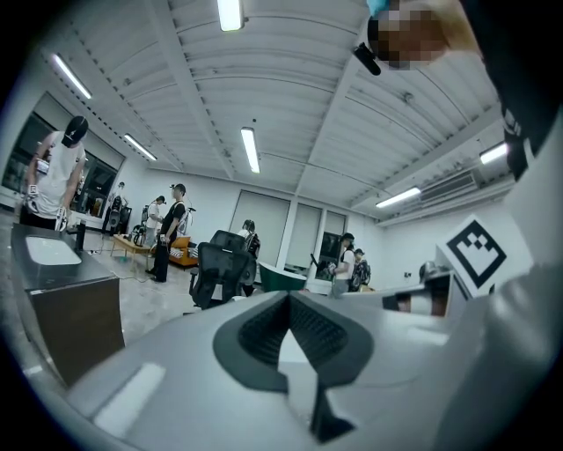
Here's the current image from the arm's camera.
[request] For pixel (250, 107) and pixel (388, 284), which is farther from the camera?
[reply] Pixel (388, 284)
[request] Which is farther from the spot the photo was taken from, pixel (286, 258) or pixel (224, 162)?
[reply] Pixel (286, 258)
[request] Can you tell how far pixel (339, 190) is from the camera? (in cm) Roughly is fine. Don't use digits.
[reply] Three hundred thirty centimetres
